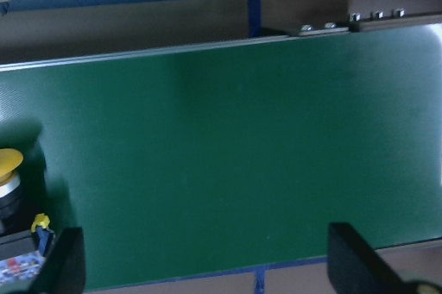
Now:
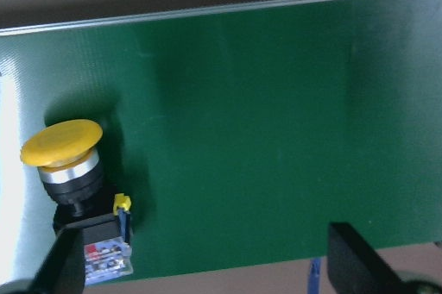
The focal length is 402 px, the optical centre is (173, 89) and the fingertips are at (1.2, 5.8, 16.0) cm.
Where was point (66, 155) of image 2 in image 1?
out of view
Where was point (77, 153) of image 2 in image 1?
out of view
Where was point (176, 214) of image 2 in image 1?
[95, 232]
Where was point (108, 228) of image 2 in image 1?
[26, 244]
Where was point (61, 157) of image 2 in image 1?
out of view
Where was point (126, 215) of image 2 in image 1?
[49, 233]
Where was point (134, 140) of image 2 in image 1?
[55, 167]
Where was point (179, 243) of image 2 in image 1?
[99, 258]
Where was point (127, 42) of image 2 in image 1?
[49, 82]
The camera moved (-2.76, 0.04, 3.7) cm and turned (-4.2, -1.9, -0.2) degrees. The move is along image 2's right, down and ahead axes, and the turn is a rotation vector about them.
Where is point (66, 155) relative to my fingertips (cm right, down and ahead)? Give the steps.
Match in image 1: out of view, so can't triangulate
Depth by eye ≈ 18.1 cm
Right of the camera = (x - centre x) · depth / focal length = (66 - 173) · 18.1 / 402 = -4.8 cm
Down from the camera = (y - centre y) · depth / focal length = (155 - 89) · 18.1 / 402 = 3.0 cm
Offset = (right, down, depth) - fingertips = (-4.8, 3.0, 18.1) - (1.2, 5.8, 16.0) = (-6.0, -2.8, 2.1) cm
Would the fingertips close on that exact spot? no
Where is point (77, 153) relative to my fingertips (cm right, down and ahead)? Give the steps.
Match in image 1: out of view, so can't triangulate
Depth by eye ≈ 18.4 cm
Right of the camera = (x - centre x) · depth / focal length = (77 - 173) · 18.4 / 402 = -4.4 cm
Down from the camera = (y - centre y) · depth / focal length = (153 - 89) · 18.4 / 402 = 2.9 cm
Offset = (right, down, depth) - fingertips = (-4.4, 2.9, 18.4) - (1.2, 5.8, 16.0) = (-5.6, -2.9, 2.4) cm
Would the fingertips close on that exact spot? no
